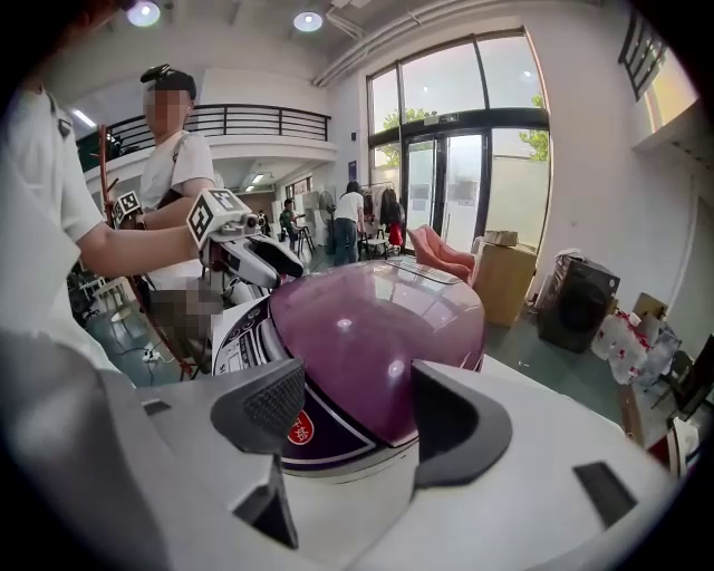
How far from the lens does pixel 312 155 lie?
3.661 m

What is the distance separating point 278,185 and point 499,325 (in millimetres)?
7153

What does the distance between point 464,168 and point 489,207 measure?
0.775 meters

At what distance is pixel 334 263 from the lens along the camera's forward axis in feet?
11.238

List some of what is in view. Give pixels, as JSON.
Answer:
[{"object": "cooker", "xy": [379, 323]}]

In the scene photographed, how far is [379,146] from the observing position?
129.14 inches

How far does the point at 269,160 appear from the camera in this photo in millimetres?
3395

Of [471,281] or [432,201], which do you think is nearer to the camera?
[471,281]

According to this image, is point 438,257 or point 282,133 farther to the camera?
point 282,133

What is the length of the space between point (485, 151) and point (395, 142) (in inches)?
72.39

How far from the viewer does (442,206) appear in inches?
109.74

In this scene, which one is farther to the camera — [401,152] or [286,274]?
[401,152]

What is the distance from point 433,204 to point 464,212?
615 mm

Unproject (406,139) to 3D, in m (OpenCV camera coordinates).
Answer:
(0.960, -2.777, 2.742)

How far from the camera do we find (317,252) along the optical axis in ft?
13.858

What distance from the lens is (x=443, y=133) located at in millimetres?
2215

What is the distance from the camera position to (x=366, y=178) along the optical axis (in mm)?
3739

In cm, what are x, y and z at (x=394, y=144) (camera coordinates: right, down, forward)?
(76.7, -288.2, 301.3)
